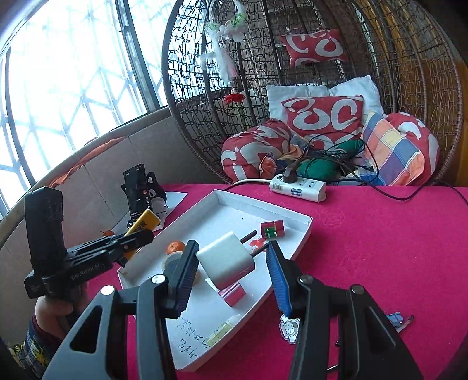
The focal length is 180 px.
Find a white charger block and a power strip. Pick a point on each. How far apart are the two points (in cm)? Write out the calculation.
White charger block: at (225, 259), depth ≈ 10.3 cm
Power strip: at (306, 189), depth ≈ 36.1 cm
Offset in the image plane ≈ 17.1 cm
Depth offset = 36.1 - 10.3 = 25.8 cm
Distance = √(offset in the image plane² + depth offset²) = √(17.1² + 25.8²) = 31.0 cm
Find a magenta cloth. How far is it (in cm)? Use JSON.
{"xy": [368, 245], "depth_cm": 23.0}
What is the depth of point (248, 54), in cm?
69.5
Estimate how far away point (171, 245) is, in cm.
34.2
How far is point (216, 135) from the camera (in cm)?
67.3
